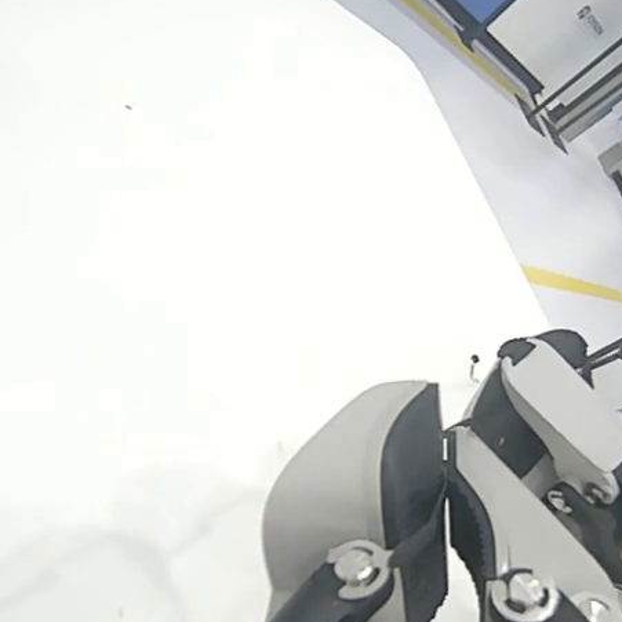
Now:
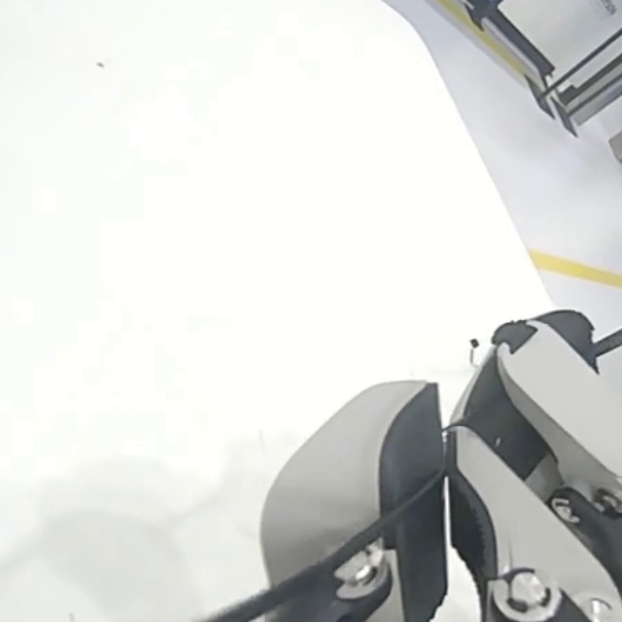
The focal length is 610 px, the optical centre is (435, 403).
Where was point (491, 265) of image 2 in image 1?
[485, 282]
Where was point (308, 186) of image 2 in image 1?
[302, 210]
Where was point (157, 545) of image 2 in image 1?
[159, 558]
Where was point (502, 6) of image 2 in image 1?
[492, 28]
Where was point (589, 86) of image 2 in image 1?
[578, 104]
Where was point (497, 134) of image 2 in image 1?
[488, 151]
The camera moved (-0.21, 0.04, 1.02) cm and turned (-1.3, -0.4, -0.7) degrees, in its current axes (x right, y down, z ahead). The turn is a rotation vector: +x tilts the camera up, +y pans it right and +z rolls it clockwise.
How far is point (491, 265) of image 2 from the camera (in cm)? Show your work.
In image 1: (485, 282)
Lens distortion: small
Without the rotation = (485, 282) rotated by (1.3, 0.4, 0.7) degrees = (491, 268)
Shift in y = 268 - 265 = 3 px, too small to triangulate
Depth by eye ≈ 50.1 cm
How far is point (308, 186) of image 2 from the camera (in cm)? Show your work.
In image 1: (302, 210)
Lens distortion: small
Without the rotation = (302, 210) rotated by (1.3, 0.4, 0.7) degrees = (308, 193)
Shift in y = 193 - 186 = 7 px, too small to triangulate
Depth by eye ≈ 35.4 cm
